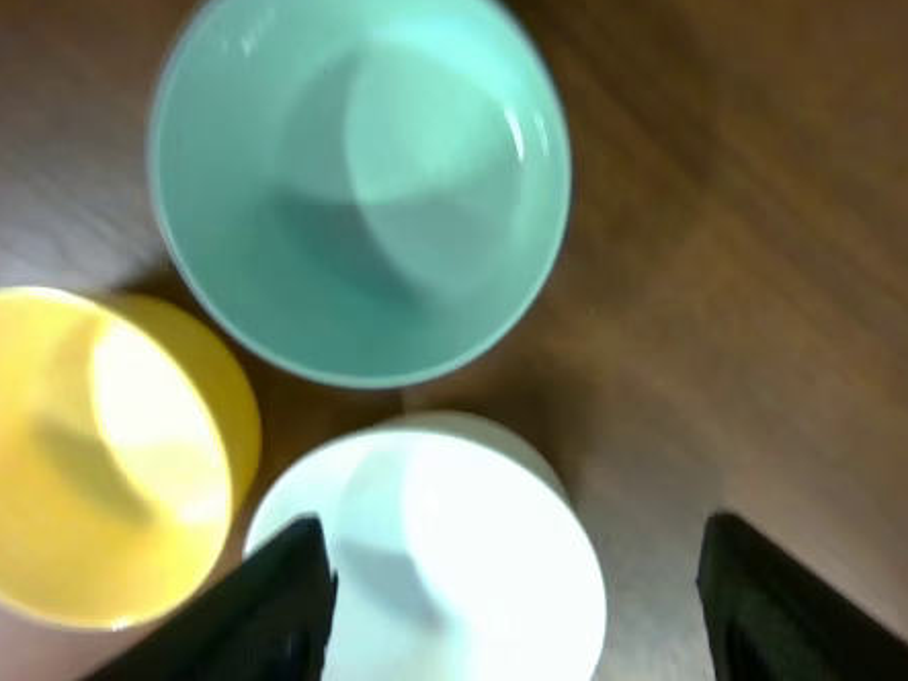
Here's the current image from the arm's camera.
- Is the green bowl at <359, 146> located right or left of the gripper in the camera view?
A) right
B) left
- B
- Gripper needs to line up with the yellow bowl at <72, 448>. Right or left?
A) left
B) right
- A
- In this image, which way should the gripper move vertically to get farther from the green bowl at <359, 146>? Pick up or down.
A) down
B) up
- A
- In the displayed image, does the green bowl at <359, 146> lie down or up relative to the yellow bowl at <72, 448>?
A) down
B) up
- B
